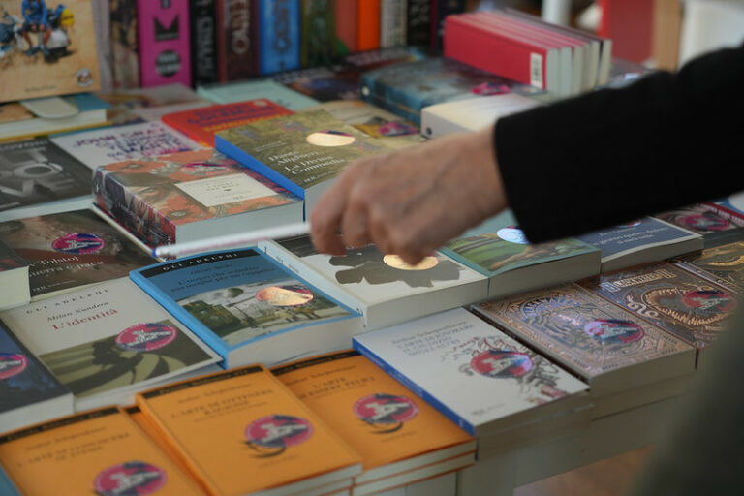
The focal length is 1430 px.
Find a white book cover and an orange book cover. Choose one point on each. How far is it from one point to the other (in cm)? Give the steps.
White book cover: pixel (472, 370), depth ≈ 110.8 cm
Orange book cover: pixel (371, 408), depth ≈ 107.9 cm
Offset in the image plane ≈ 8.2 cm
Depth offset = 110.8 - 107.9 = 2.9 cm
Distance = sqrt(offset in the image plane^2 + depth offset^2) = sqrt(8.2^2 + 2.9^2) = 8.7 cm
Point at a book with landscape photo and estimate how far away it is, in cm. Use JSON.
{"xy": [249, 307], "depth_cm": 116.7}
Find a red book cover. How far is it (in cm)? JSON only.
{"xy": [222, 118], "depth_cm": 155.9}
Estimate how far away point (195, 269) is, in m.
1.230
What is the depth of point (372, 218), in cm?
98.6
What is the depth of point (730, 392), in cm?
80.2
